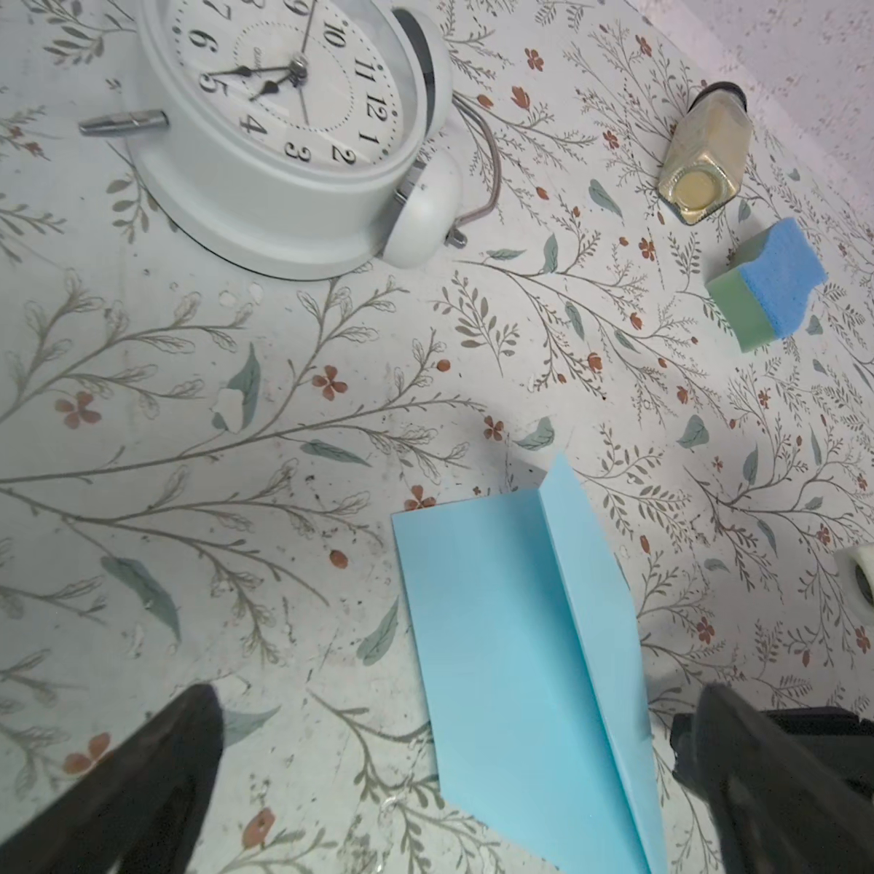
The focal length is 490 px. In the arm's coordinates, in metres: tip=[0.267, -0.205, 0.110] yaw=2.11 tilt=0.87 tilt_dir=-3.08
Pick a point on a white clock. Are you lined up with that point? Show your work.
White clock: pixel (287, 101)
Spot straight below the gripper: (313, 653)
Offset right in the picture ≈ -0.034 m
Offset up in the picture ≈ 0.185 m
Picture right, in the arm's axes = (cos(yaw), sin(yaw)) = (cos(2.11), sin(2.11)) = (-0.513, 0.858)
Picture up, in the arm's axes = (-sin(yaw), cos(yaw)) = (-0.858, -0.513)
Move = offset right · picture right + offset up · picture up = -0.034 · (-0.513, 0.858) + 0.185 · (-0.858, -0.513) = (-0.141, -0.124) m
New position = tip + move = (0.267, -0.205) + (-0.141, -0.124) = (0.126, -0.329) m
Distance to move = √((-0.141)² + (-0.124)²) = 0.188 m
Lined up (within 0.02 m)? 0.188 ≥ 0.02, so no
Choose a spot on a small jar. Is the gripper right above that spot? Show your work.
Small jar: pixel (704, 162)
Spot straight below the gripper: (313, 653)
Offset right in the picture ≈ 0.233 m
Offset up in the picture ≈ 0.282 m
Picture right, in the arm's axes = (cos(yaw), sin(yaw)) = (cos(2.11), sin(2.11)) = (-0.513, 0.858)
Picture up, in the arm's axes = (-sin(yaw), cos(yaw)) = (-0.858, -0.513)
Move = offset right · picture right + offset up · picture up = 0.233 · (-0.513, 0.858) + 0.282 · (-0.858, -0.513) = (-0.361, 0.055) m
New position = tip + move = (0.267, -0.205) + (-0.361, 0.055) = (-0.094, -0.150) m
Distance to move = √((-0.361)² + 0.055²) = 0.365 m
Lined up (within 0.02 m)? 0.365 ≥ 0.02, so no
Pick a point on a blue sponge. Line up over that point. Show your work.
Blue sponge: pixel (772, 277)
Spot straight below the gripper: (313, 653)
Offset right in the picture ≈ 0.308 m
Offset up in the picture ≈ 0.225 m
Picture right, in the arm's axes = (cos(yaw), sin(yaw)) = (cos(2.11), sin(2.11)) = (-0.513, 0.858)
Picture up, in the arm's axes = (-sin(yaw), cos(yaw)) = (-0.858, -0.513)
Move = offset right · picture right + offset up · picture up = 0.308 · (-0.513, 0.858) + 0.225 · (-0.858, -0.513) = (-0.351, 0.149) m
New position = tip + move = (0.267, -0.205) + (-0.351, 0.149) = (-0.084, -0.056) m
Distance to move = √((-0.351)² + 0.149²) = 0.381 m
Already lined up (within 0.02 m)? 0.381 ≥ 0.02, so no
